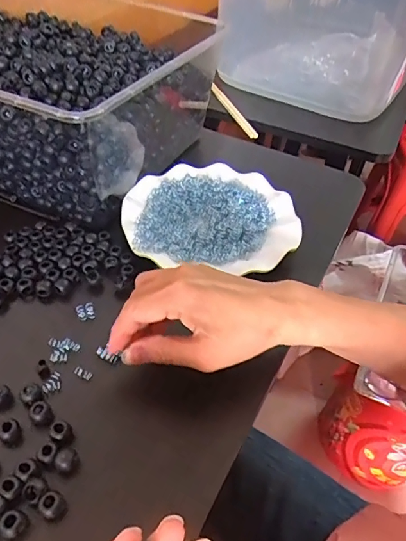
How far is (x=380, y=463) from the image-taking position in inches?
36.59

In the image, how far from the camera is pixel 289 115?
744mm

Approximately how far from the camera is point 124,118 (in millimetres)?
430

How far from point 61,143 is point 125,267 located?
132 mm

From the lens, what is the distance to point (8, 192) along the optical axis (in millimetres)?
507

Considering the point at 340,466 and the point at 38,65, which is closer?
the point at 38,65

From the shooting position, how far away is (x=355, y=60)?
2.202 feet

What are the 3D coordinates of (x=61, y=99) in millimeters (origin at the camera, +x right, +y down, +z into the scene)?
(-135, -163, 418)

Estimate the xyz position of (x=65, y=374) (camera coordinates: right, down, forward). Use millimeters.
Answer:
(-110, 83, 350)

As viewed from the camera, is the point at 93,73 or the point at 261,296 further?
the point at 93,73

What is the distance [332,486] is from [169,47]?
0.57 m

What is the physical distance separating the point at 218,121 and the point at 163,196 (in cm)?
27.4

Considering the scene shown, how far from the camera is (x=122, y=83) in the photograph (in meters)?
0.47

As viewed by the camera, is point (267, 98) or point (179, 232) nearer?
point (179, 232)

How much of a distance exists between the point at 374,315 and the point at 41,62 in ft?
1.31

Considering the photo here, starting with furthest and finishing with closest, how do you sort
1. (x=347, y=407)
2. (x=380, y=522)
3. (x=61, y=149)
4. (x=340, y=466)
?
(x=340, y=466), (x=347, y=407), (x=61, y=149), (x=380, y=522)

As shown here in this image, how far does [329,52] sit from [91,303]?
583 mm

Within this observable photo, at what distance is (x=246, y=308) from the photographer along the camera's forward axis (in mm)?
306

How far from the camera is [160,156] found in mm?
537

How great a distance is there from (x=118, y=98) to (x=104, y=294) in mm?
181

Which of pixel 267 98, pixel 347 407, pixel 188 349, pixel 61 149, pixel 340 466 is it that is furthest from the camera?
pixel 340 466

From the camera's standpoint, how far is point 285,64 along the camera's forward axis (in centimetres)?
70.7

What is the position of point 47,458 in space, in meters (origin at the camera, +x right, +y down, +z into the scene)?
(-0.106, 0.128, 0.298)
